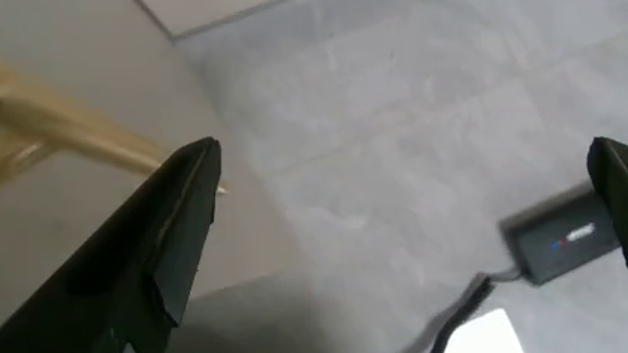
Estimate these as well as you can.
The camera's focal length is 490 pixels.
Question: i need the depth for the point at (576,2)
No need to be exact.
Answer: Close to 80 centimeters.

Question: Guess how far the point at (356,83) is from the lens. No need to be exact.
Answer: 81 centimeters from the camera.

Question: What's the as-the-crow-flies distance from the point at (356,83) to the point at (410,169)? No need to be exact.
Answer: About 17 centimeters apart.

